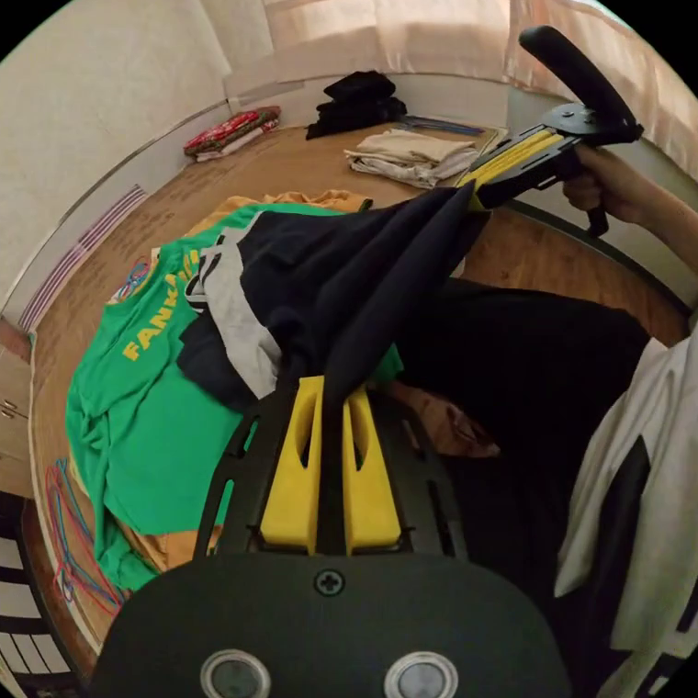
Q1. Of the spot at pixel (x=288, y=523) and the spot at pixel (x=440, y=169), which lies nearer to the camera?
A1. The spot at pixel (x=288, y=523) sits closer.

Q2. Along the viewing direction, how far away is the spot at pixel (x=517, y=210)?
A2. The depth is 51.9 inches.

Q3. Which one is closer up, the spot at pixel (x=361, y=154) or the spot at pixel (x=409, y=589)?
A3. The spot at pixel (x=409, y=589), I think.

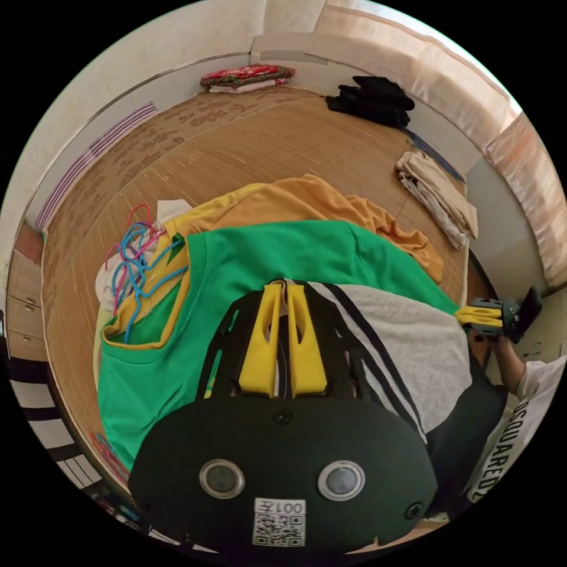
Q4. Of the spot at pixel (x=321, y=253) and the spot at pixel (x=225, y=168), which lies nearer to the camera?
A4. The spot at pixel (x=321, y=253) sits closer.

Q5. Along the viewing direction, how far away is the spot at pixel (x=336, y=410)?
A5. The depth is 1.8 inches.

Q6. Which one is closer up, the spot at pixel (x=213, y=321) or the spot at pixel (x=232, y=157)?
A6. The spot at pixel (x=213, y=321), I think.

